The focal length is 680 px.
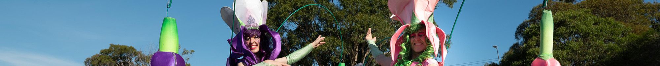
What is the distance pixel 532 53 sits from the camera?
16875 millimetres

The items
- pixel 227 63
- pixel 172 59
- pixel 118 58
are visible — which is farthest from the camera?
pixel 118 58

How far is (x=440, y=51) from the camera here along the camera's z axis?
1461 centimetres

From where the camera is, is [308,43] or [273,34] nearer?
[273,34]

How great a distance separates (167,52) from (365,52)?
35.9 feet

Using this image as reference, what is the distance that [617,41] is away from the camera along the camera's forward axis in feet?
57.2

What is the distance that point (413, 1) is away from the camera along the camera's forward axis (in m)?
5.92

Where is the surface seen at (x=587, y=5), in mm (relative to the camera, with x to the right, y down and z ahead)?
(8073, -865, 21188)

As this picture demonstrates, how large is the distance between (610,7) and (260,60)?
692 inches

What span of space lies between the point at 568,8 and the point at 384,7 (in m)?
8.29

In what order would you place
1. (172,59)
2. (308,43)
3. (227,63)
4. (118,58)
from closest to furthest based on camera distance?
(172,59) → (227,63) → (308,43) → (118,58)

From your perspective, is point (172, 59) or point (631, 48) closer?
point (172, 59)

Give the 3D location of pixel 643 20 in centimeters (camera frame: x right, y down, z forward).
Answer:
(1009, -41, 2172)

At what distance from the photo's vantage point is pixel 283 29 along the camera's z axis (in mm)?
16125

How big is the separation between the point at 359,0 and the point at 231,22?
352 inches

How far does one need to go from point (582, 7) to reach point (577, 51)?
498 cm

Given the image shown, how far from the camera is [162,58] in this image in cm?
508

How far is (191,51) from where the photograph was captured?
821 inches

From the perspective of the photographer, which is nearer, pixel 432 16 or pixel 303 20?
pixel 432 16

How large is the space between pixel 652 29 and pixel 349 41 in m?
8.93

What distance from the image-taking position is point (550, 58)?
4.97 m

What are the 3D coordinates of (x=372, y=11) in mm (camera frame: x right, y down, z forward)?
(987, -507, 15836)

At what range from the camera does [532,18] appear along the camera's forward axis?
73.6 ft
